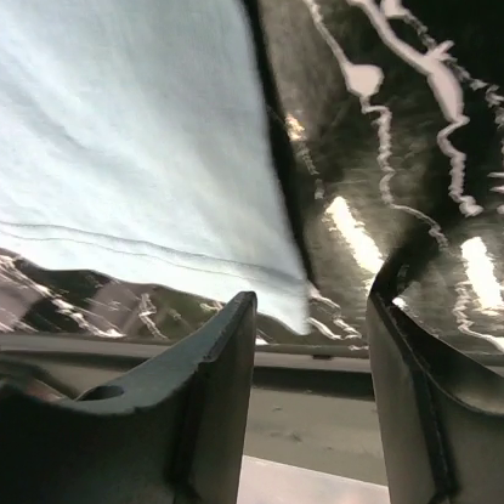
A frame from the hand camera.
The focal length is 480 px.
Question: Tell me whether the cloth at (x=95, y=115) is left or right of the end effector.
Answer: left

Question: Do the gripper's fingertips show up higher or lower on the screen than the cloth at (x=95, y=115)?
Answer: lower

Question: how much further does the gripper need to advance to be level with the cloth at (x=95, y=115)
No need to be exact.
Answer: about 0.03m

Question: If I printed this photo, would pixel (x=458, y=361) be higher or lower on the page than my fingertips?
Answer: lower

